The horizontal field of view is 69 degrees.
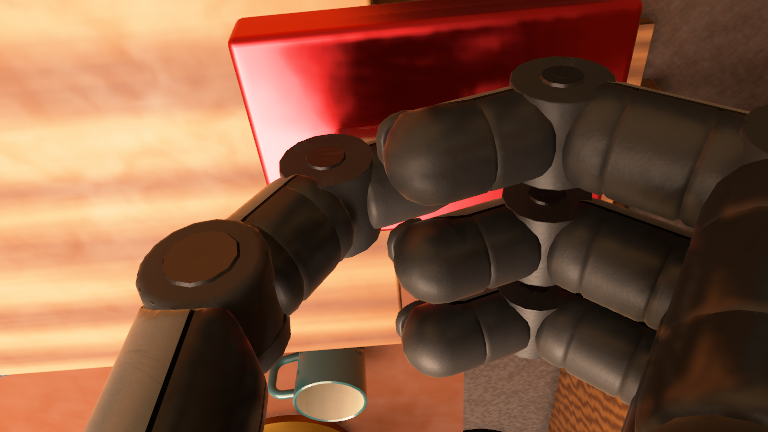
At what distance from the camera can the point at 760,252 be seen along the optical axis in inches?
2.18

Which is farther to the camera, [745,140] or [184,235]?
[184,235]

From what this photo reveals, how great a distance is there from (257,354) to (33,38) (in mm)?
190

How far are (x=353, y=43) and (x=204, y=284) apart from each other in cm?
6.3

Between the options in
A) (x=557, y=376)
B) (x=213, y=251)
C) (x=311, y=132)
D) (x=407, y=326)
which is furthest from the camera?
(x=557, y=376)

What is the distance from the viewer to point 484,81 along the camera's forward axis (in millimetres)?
129

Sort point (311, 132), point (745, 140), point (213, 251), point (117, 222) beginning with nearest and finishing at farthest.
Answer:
point (745, 140), point (213, 251), point (311, 132), point (117, 222)

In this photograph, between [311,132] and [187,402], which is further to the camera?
[311,132]

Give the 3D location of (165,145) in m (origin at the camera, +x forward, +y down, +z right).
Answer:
(0.251, -0.031, -0.098)

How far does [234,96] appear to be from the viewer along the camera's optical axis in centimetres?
23.6

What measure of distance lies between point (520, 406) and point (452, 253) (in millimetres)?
2003

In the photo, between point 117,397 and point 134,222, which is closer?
point 117,397

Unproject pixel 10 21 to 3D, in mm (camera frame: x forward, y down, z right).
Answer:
(213, -74, -141)

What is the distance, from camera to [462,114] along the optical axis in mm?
83

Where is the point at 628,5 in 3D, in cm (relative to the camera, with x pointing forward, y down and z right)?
(11.9, -4.4, 5.2)

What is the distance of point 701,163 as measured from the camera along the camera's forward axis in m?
0.07

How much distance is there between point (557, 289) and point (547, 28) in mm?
56

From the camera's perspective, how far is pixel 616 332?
106mm

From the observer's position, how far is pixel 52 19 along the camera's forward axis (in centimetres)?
21.3

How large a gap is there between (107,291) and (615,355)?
286 mm

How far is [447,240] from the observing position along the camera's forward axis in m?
0.10

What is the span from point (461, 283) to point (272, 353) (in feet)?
0.12

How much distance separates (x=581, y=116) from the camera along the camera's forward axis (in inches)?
3.24
